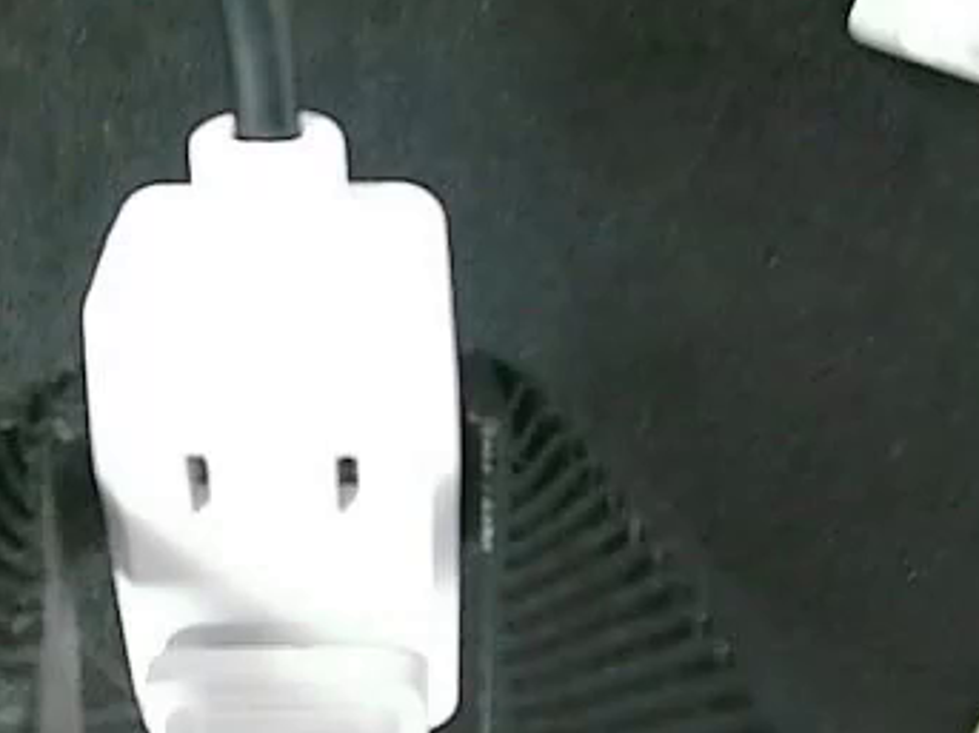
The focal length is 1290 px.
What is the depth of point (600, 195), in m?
0.212
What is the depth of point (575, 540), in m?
0.104
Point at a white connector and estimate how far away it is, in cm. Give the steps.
Pixel: (275, 386)
Edge pixels: (110, 531), (458, 515)
Size in pixels = sqrt((458 - 110)^2 + (531 - 515)^2) = 348 px
Physical size ≈ 3.1 cm
Depth = focal length * physical size / size in pixels = 1290 * 3.1 / 348 = 11.5 cm
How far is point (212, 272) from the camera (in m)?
0.113
